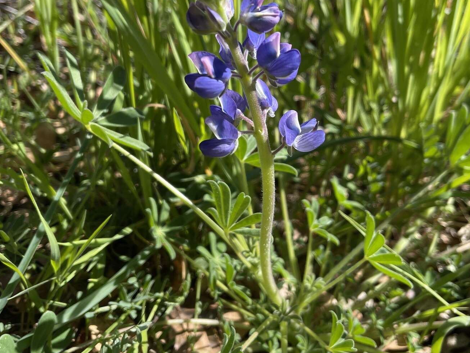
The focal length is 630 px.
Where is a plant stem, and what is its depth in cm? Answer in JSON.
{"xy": [266, 171], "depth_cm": 26.7}
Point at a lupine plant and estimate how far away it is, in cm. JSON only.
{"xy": [240, 67], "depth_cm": 24.6}
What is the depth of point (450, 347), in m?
0.353
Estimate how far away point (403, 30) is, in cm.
37.0
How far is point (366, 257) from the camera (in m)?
0.291
